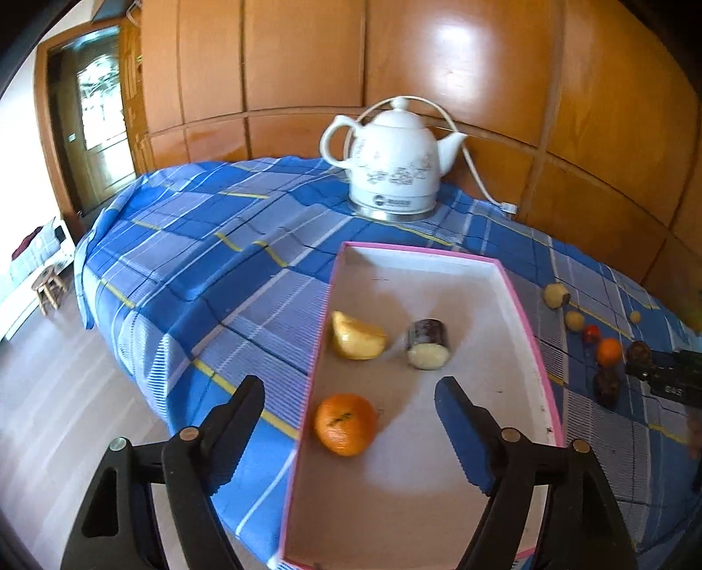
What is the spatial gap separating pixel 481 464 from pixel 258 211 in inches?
16.82

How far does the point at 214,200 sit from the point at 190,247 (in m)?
0.185

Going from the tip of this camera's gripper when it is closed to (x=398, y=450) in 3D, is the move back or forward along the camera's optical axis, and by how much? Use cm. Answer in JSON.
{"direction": "forward", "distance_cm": 3.8}

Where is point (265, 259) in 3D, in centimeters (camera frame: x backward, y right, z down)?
(-31.0, -10.0, -5.6)

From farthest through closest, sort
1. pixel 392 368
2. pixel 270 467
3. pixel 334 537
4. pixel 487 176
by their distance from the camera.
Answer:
1. pixel 487 176
2. pixel 392 368
3. pixel 270 467
4. pixel 334 537

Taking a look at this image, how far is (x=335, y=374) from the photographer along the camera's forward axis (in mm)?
212

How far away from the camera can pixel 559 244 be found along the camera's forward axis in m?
0.409

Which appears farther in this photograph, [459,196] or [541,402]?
[459,196]

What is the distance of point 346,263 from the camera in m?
0.305

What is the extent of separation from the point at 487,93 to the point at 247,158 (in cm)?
69.6

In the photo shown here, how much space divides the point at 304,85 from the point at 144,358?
0.661 metres

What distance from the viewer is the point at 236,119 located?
629 mm

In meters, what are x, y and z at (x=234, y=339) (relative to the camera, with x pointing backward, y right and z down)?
(-0.235, -0.107, 0.031)

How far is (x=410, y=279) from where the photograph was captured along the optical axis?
11.75 inches

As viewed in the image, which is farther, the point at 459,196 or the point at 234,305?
the point at 459,196

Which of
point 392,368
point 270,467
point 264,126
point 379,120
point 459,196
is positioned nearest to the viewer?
point 270,467

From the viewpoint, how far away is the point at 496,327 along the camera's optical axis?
0.249m

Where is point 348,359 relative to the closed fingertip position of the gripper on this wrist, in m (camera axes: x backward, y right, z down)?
(-0.091, -0.001, 0.010)

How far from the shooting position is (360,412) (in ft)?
0.514

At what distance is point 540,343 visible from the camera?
0.790ft

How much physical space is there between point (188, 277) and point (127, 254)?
21.1cm

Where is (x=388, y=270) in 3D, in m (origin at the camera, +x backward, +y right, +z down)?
(-0.309, 0.045, -0.041)

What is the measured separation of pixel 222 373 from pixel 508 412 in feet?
0.801

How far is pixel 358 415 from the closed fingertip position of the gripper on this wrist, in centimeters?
4.1

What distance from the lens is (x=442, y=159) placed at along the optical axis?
364 mm

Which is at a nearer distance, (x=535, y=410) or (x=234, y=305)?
(x=535, y=410)

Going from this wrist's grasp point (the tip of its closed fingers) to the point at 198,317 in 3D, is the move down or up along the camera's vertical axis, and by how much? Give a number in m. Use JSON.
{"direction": "up", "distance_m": 0.023}
